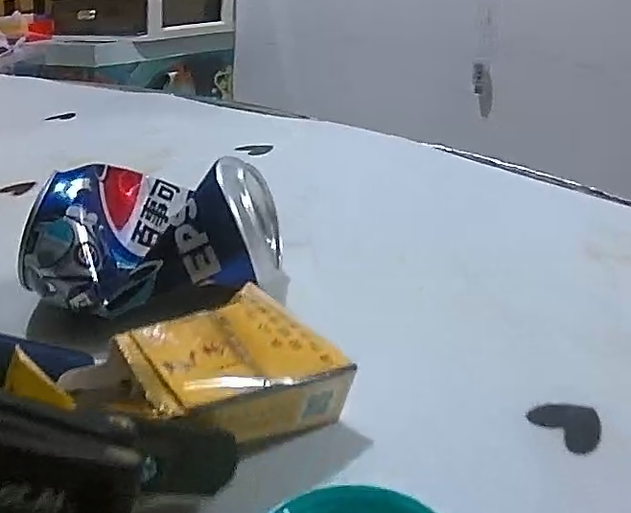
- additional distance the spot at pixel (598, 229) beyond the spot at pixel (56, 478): 28.3 cm.
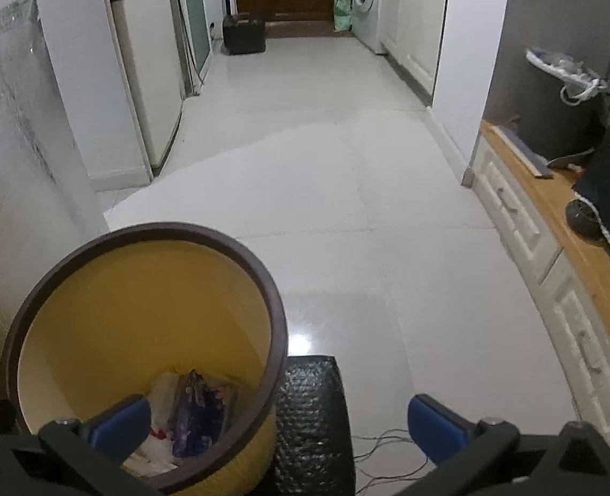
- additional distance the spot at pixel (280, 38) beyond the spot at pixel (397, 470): 182.0 cm.
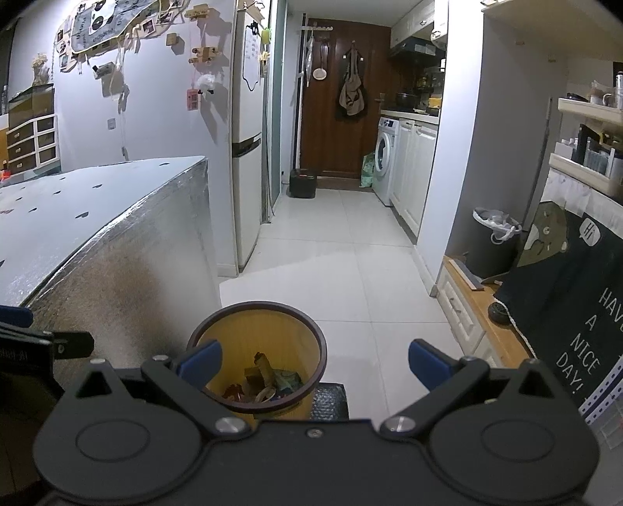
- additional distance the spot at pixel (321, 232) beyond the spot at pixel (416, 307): 65.5 cm.
